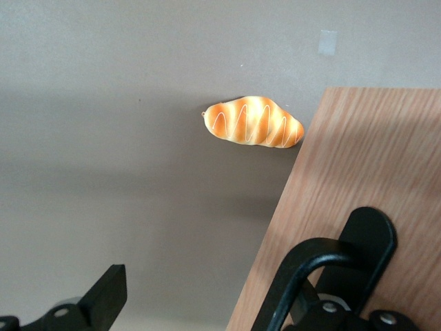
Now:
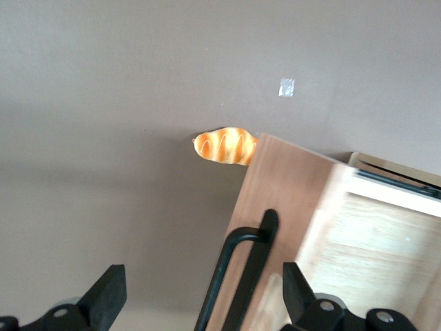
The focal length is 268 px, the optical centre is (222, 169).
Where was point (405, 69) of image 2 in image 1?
out of view
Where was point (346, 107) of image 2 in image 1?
[404, 70]
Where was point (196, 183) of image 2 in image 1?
[207, 169]
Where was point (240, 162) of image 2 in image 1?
[264, 142]
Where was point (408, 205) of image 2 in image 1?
out of view
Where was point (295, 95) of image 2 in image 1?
[338, 53]
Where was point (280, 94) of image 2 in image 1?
[318, 52]
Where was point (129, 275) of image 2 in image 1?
[126, 282]
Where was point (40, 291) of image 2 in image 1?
[19, 300]
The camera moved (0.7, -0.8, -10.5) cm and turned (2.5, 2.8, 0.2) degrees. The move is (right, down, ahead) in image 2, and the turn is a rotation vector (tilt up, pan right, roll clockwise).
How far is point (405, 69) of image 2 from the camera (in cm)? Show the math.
Match in image 1: out of view, so can't triangulate
Depth ≈ 51.0 cm
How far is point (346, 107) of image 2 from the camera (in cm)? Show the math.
Match in image 1: (404, 70)
Lens distortion: small
With the camera's turn undone = (404, 70) rotated by (-2.5, -2.8, -0.2) degrees = (383, 85)
Parallax in x = 383 - 346 = 37 px
Pixels from centre = 383 - 222 = 161 px
Depth = (focal length * move right - pixels from centre * move ahead) / parallax = (268 * 0.7 - 161 * (-10.5)) / 37 = (187.6 - (-1690.5)) / 37 = 1878.1 / 37 = 50.8 cm
